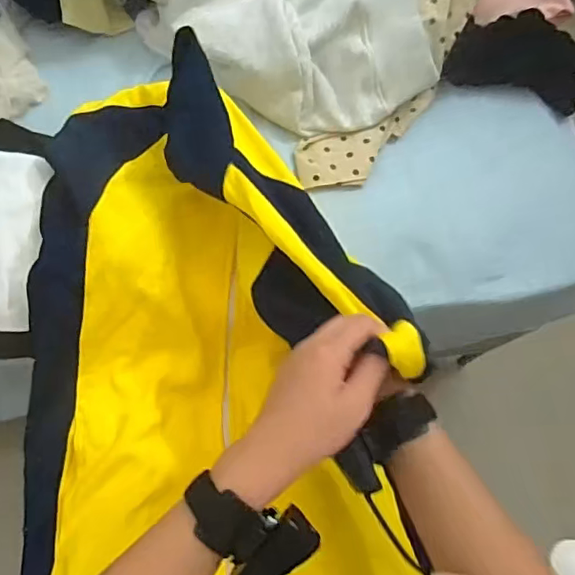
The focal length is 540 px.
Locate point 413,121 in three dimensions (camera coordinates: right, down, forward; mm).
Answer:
(153, -216, 726)

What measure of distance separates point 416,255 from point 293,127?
22.0cm

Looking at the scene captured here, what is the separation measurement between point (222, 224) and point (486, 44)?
0.431 meters

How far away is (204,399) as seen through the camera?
60.7 centimetres

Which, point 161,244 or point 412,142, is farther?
point 412,142

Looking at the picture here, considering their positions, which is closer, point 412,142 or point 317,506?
point 317,506

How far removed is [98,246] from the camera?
536mm

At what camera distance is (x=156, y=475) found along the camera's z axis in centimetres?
52.0

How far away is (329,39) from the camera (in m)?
0.684

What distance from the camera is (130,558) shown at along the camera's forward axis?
35.7 cm

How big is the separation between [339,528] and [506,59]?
0.625 m

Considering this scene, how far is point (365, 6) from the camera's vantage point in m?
0.684

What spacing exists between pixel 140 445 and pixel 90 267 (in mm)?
187

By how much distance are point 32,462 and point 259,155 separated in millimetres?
395

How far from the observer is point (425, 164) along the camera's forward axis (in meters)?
0.722

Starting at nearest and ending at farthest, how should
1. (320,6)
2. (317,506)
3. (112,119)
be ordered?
(317,506) → (112,119) → (320,6)

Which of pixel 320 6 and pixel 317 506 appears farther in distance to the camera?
pixel 320 6

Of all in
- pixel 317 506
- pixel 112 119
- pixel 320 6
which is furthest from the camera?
pixel 320 6

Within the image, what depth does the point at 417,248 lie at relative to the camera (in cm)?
70.1

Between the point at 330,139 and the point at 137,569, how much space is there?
0.533m

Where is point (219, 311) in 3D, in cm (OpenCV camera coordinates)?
(-8.5, 2.6, 62.4)

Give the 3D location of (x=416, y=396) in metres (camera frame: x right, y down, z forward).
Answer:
(0.098, 0.086, 0.473)

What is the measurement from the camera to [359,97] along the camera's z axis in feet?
2.283
